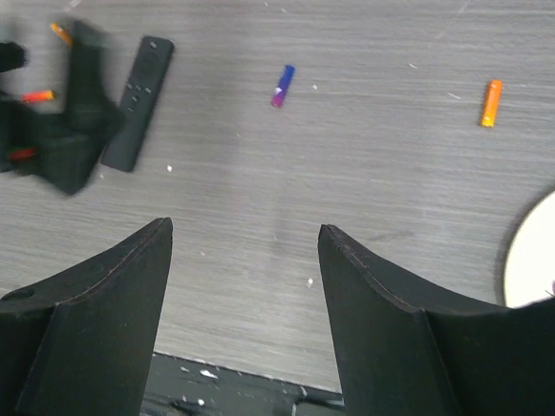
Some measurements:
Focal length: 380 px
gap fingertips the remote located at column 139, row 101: 29.6 cm.
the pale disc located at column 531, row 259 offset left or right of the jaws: Right: 24.3 cm.
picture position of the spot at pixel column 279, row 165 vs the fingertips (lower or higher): Higher.
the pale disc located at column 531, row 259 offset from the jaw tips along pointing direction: 7.5 cm.
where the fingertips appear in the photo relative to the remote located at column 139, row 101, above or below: Below.
